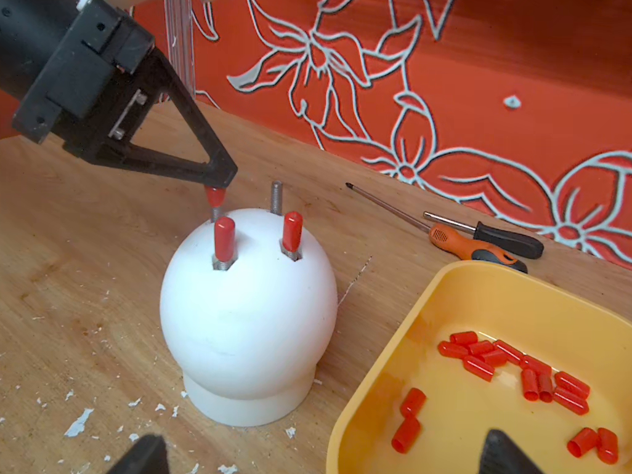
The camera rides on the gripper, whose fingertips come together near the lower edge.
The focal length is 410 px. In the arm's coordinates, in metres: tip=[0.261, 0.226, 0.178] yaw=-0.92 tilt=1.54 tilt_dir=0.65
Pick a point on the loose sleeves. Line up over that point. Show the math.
Loose sleeves: pixel (530, 386)
Where the gripper would land: below the picture
Error right in the picture ≈ 0.174 m
Error up in the picture ≈ 0.164 m
Picture right, in the arm's axes = (cos(yaw), sin(yaw)) = (cos(-0.92), sin(-0.92)) = (0.606, -0.796)
Picture up, in the arm's axes = (-sin(yaw), cos(yaw)) = (0.796, 0.606)
Move = error right * picture right + error up * picture up = 0.174 * (0.606, -0.796) + 0.164 * (0.796, 0.606) = (0.236, -0.039) m
New position = tip + move = (0.261, 0.226) + (0.236, -0.039) = (0.497, 0.187) m
Length of the move = sqrt(0.236^2 + (-0.039)^2) = 0.239 m
Already lined up (within 0.02 m)? 0.239 >= 0.02, so no
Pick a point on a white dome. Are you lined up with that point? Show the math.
White dome: pixel (250, 318)
Where the gripper would land: below the picture
Error right in the picture ≈ -0.036 m
Error up in the picture ≈ 0.123 m
Picture right, in the arm's axes = (cos(yaw), sin(yaw)) = (cos(-0.92), sin(-0.92)) = (0.606, -0.796)
Picture up, in the arm's axes = (-sin(yaw), cos(yaw)) = (0.796, 0.606)
Move = error right * picture right + error up * picture up = -0.036 * (0.606, -0.796) + 0.123 * (0.796, 0.606) = (0.076, 0.103) m
New position = tip + move = (0.261, 0.226) + (0.076, 0.103) = (0.337, 0.329) m
Length of the move = sqrt(0.076^2 + 0.103^2) = 0.128 m
Lined up (within 0.02 m)? 0.128 >= 0.02, so no
